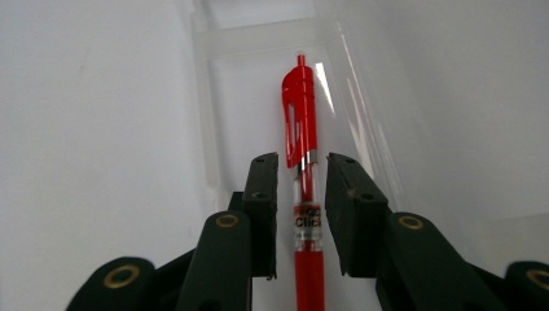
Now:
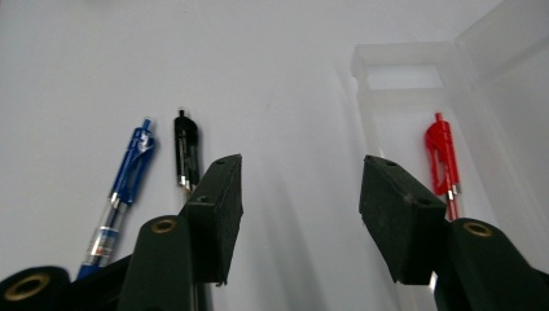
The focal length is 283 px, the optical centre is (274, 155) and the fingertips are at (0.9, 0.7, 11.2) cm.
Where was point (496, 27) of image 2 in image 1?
out of view
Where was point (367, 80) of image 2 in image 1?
[212, 14]
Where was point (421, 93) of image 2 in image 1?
[284, 28]
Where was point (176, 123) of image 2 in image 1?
out of view
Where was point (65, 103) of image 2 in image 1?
out of view
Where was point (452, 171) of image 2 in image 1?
[308, 134]
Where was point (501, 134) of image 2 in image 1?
[370, 75]
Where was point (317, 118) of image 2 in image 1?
[146, 77]
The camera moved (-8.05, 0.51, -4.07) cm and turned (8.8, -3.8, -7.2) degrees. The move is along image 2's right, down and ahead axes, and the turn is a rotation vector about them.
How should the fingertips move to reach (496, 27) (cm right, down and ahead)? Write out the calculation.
Match in image 1: out of view, so can't triangulate
Estimated depth ≈ 17.5 cm
Right of the camera ≈ 13.9 cm
Down from the camera ≈ -8.0 cm
Offset = (right, down, depth) - fingertips = (13.9, -8.0, 17.5) - (0.9, 0.7, 11.2) = (13.0, -8.7, 6.3) cm
Between the fingers? no
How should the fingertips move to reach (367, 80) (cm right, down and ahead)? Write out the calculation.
Match in image 1: (212, 14)
Lens distortion: small
Corrected for the turn = (212, 14) rotated by (-8.8, 3.8, 7.2) degrees = (249, 61)
Disparity in x = 249 - 367 = -118 px
Pixels from centre = 249 - 274 = -25 px
Depth = (focal length × move right - pixels from centre × move ahead) / disparity = (283 × (-8.05) - (-25) × (-4.07)) / (-118) = (-2278.15 - 101.75) / (-118) = -2379.9 / (-118) = 20.2 cm
Right of the camera = (x - centre x) × depth / focal length = (367 - 274) × 20.2 / 283 = 6.6 cm
Down from the camera = (y - centre y) × depth / focal length = (80 - 155) × 20.2 / 283 = -5.4 cm
Offset = (right, down, depth) - fingertips = (6.6, -5.4, 20.2) - (0.9, 0.7, 11.2) = (5.7, -6.1, 9.0) cm
Between the fingers? no
